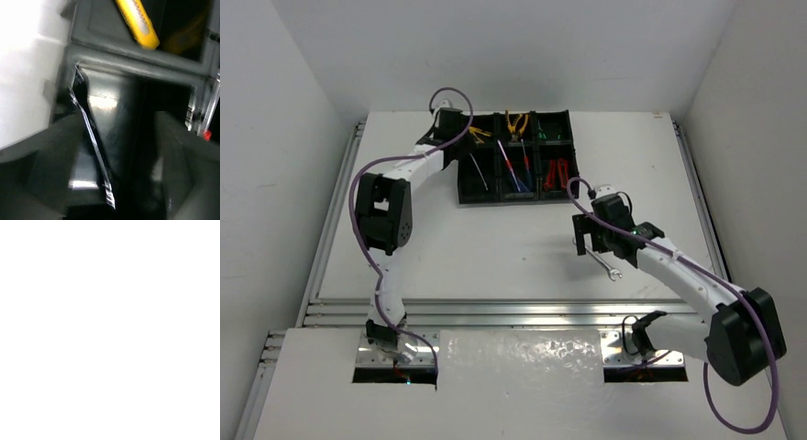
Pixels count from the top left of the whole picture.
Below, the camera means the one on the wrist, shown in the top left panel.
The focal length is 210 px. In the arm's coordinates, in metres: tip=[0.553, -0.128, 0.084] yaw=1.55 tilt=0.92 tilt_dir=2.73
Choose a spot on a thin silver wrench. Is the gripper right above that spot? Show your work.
Thin silver wrench: pixel (95, 148)
Spot straight below the gripper: (89, 104)
Offset right in the image ≈ 0.007 m
Offset up in the image ≈ -0.047 m
Image right, in the arm's axes = (cos(yaw), sin(yaw)) = (cos(1.55), sin(1.55)) = (0.021, 1.000)
Image up, in the arm's axes = (-sin(yaw), cos(yaw)) = (-1.000, 0.021)
Move = offset right × image right + offset up × image up = 0.007 × (0.021, 1.000) + (-0.047) × (-1.000, 0.021) = (0.047, 0.006) m
Target = tip + move = (0.553, -0.128) + (0.047, 0.006) = (0.600, -0.122) m
Length of the move = √(0.047² + 0.006²) = 0.047 m
Lined up (within 0.02 m)? 0.047 ≥ 0.02, so no
